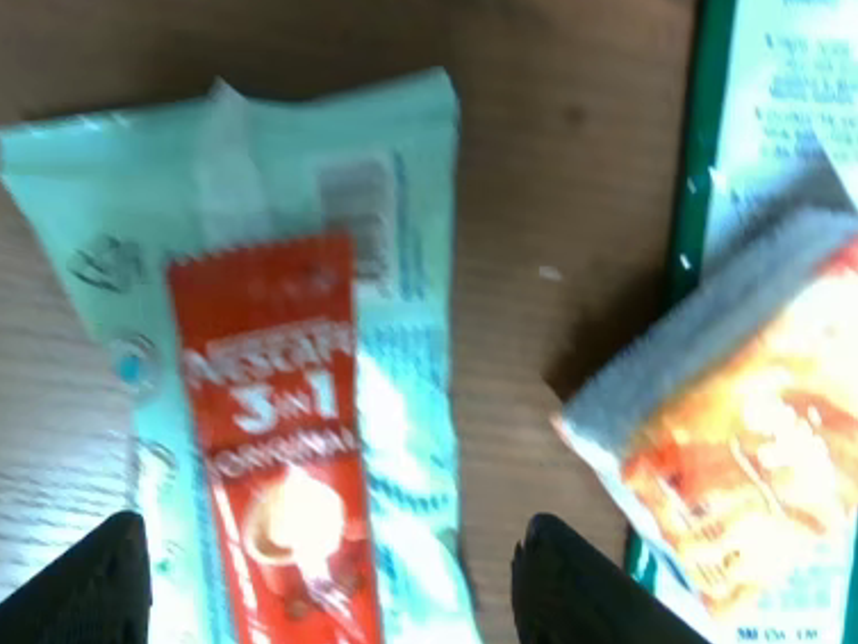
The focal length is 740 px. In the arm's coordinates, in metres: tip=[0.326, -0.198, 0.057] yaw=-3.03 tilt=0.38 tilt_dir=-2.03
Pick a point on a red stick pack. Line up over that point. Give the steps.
Red stick pack: at (262, 296)
Spot straight below the gripper: (277, 457)
Offset right in the image: about -0.002 m
Offset up in the image: about 0.028 m
Image right, in the arm's axes = (cos(yaw), sin(yaw)) = (cos(-3.03), sin(-3.03)) = (-0.994, -0.111)
Image up, in the arm's axes = (-sin(yaw), cos(yaw)) = (0.111, -0.994)
Move = offset right * image right + offset up * image up = -0.002 * (-0.994, -0.111) + 0.028 * (0.111, -0.994) = (0.005, -0.028) m
Goal = tip + move = (0.326, -0.198) + (0.005, -0.028) = (0.331, -0.226) m
Distance to move = sqrt(0.005^2 + (-0.028)^2) = 0.028 m
Lined up already (within 0.02 m)? 0.028 >= 0.02, so no
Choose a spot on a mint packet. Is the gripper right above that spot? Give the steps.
Mint packet: at (146, 187)
Spot straight below the gripper: (277, 457)
Offset right in the image: about -0.022 m
Offset up in the image: about 0.048 m
Image right, in the arm's axes = (cos(yaw), sin(yaw)) = (cos(-3.03), sin(-3.03)) = (-0.994, -0.111)
Image up, in the arm's axes = (-sin(yaw), cos(yaw)) = (0.111, -0.994)
Move = offset right * image right + offset up * image up = -0.022 * (-0.994, -0.111) + 0.048 * (0.111, -0.994) = (0.027, -0.045) m
Goal = tip + move = (0.326, -0.198) + (0.027, -0.045) = (0.353, -0.243) m
Distance to move = sqrt(0.027^2 + (-0.045)^2) = 0.052 m
Lined up (within 0.02 m)? 0.052 >= 0.02, so no
